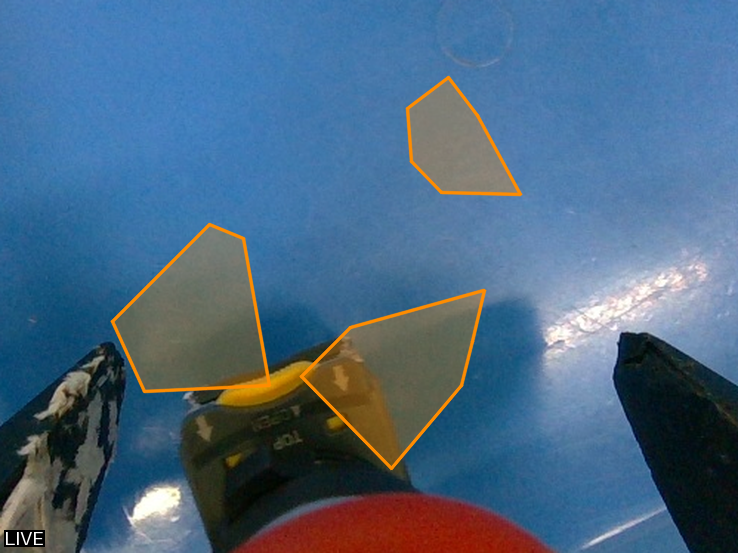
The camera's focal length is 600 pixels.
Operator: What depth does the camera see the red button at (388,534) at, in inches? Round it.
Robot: 2 inches
